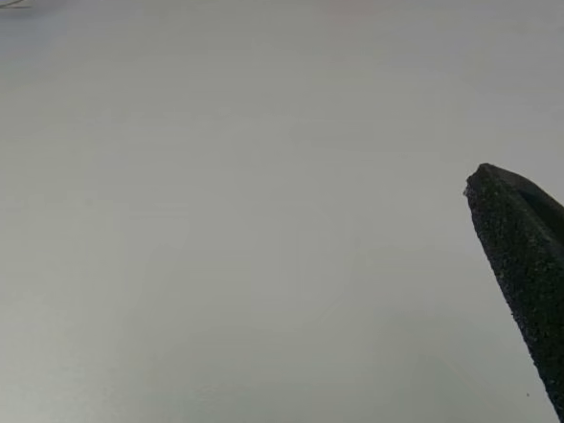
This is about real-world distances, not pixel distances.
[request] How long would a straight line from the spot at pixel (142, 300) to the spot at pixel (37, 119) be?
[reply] 166 mm
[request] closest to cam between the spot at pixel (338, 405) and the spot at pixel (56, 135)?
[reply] the spot at pixel (338, 405)
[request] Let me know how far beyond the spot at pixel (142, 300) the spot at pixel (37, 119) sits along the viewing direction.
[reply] 99 mm
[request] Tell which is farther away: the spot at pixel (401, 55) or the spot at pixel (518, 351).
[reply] the spot at pixel (401, 55)
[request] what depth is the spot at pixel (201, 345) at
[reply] 258 mm
